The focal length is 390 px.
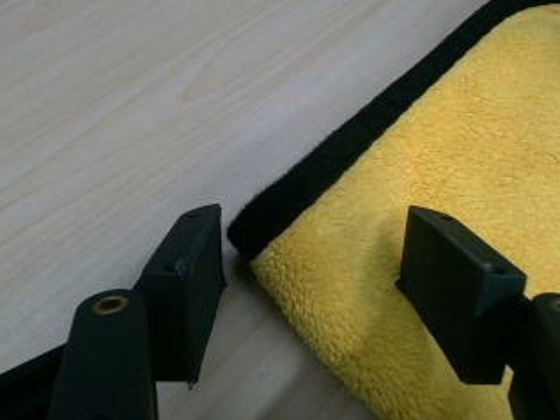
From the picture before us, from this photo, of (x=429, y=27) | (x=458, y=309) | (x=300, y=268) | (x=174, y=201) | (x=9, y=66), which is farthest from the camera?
(x=429, y=27)

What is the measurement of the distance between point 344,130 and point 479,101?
0.053 metres

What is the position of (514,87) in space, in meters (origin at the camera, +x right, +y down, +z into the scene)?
(0.084, -0.044, 0.137)

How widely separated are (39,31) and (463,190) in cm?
16.6

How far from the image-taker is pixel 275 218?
3.76 inches

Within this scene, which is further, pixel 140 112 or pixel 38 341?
pixel 140 112

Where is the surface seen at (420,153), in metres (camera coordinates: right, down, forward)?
(0.042, -0.017, 0.114)

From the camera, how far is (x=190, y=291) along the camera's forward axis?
69 mm

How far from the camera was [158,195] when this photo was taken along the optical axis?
122 millimetres

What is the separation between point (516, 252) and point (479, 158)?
3.1 cm

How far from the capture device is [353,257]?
9.6 cm

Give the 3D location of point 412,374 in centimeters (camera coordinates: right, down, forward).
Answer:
(2.9, 3.6, 8.3)

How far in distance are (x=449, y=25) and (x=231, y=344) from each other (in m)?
0.159

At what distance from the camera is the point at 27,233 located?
0.373 ft

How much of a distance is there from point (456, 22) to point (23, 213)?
0.185 meters

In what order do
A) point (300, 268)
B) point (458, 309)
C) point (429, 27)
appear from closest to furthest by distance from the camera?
point (458, 309) < point (300, 268) < point (429, 27)

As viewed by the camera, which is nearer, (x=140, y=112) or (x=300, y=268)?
(x=300, y=268)

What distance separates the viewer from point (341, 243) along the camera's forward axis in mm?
97

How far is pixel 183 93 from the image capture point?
14.1 centimetres

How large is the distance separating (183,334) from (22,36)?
14.7 centimetres

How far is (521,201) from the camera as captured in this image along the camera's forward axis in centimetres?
10.7

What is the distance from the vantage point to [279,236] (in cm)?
9.5

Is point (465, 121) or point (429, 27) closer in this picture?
point (465, 121)
